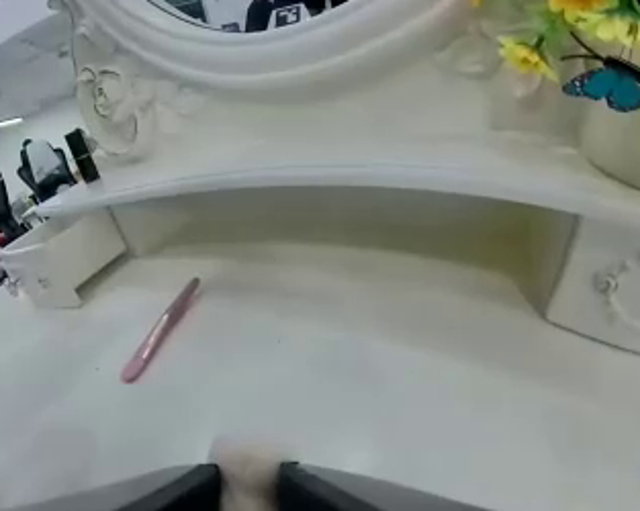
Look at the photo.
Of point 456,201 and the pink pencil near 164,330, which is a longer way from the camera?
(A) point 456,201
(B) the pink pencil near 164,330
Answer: A
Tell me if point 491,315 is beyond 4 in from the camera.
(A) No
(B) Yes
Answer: B
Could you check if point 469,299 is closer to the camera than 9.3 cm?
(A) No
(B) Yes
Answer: A
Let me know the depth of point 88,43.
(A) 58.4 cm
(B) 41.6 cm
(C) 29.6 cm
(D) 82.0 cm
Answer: C
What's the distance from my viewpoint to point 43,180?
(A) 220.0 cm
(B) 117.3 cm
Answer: A
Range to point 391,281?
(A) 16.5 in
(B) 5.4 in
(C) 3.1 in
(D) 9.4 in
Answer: D
